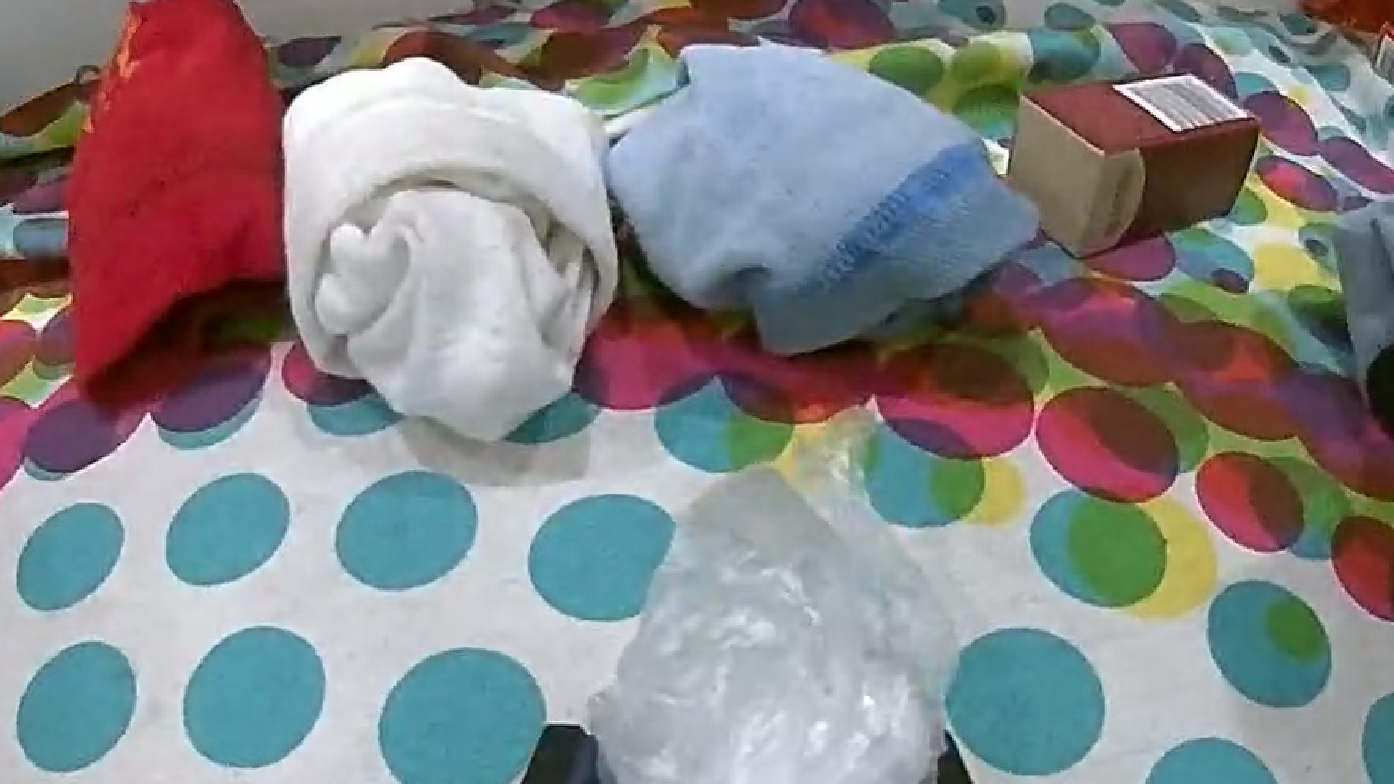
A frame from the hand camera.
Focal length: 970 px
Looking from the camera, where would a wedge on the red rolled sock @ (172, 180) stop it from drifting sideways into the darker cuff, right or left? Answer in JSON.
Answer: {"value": "right"}
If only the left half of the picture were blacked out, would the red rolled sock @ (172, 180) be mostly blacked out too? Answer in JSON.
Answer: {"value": "yes"}
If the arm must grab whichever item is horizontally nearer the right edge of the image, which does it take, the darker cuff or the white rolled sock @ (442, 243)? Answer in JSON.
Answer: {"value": "the darker cuff"}
